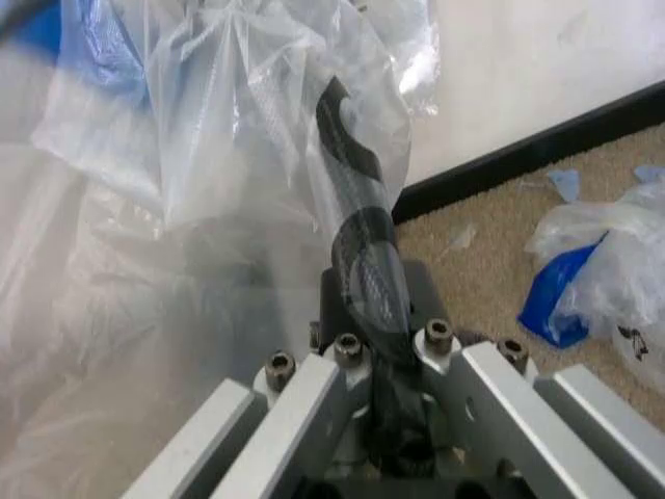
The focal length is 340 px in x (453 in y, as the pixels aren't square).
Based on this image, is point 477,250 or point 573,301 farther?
point 477,250

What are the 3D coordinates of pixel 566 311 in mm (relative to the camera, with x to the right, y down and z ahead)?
(251, 47, 361)

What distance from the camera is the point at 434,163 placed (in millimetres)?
506

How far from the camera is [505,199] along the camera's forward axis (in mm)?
515

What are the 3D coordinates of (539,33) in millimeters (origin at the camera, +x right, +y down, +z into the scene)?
(252, -200, 408)

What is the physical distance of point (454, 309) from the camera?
462 mm

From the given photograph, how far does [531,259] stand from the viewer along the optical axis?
45.9cm

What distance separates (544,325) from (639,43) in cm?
30.0

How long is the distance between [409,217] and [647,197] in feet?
0.944

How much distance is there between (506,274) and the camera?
460 mm

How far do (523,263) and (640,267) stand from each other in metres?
0.151

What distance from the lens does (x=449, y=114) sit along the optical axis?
462 mm

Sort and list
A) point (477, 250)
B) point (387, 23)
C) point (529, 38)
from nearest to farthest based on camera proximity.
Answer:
point (387, 23) → point (529, 38) → point (477, 250)

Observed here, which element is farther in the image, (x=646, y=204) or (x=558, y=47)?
(x=558, y=47)

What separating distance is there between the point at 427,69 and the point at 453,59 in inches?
4.31

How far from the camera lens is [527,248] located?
1.368ft

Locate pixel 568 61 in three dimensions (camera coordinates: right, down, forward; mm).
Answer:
(304, -184, 433)

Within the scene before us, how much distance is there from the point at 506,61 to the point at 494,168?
12.4 centimetres

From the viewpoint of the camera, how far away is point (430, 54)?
331 mm

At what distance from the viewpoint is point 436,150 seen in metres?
0.494

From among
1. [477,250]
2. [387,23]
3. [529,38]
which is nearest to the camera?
[387,23]

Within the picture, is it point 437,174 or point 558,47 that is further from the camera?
point 437,174

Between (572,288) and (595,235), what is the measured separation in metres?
0.047
